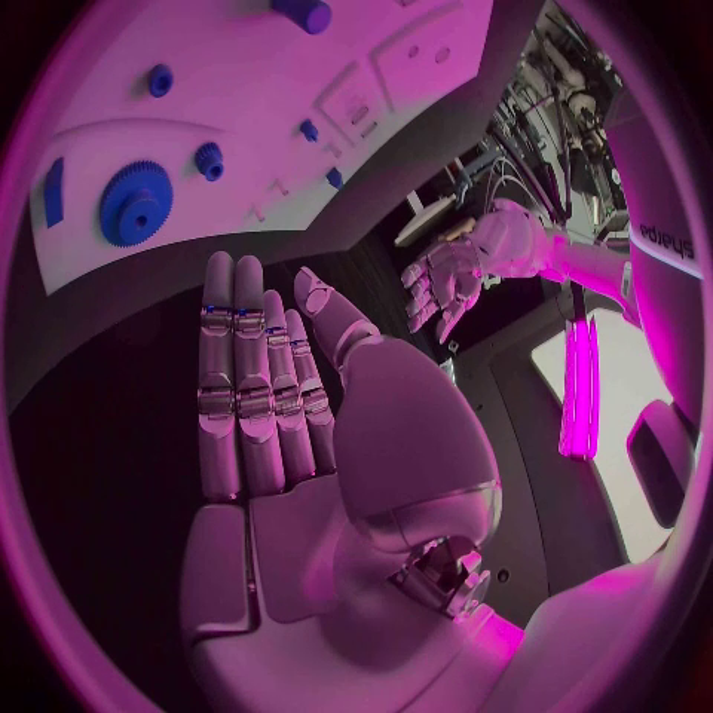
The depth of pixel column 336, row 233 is five hundred thirty-seven millimetres.
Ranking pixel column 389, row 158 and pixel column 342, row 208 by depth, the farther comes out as pixel column 342, row 208.
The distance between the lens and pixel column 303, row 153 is one hundred eighty-two millimetres.
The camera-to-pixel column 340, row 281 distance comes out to one thousand one hundred sixty-five millimetres.
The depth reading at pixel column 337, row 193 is three hundred twenty-eight millimetres.
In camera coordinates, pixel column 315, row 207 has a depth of three hundred sixteen millimetres.
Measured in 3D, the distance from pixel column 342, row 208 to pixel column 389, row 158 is one hundred forty millimetres.
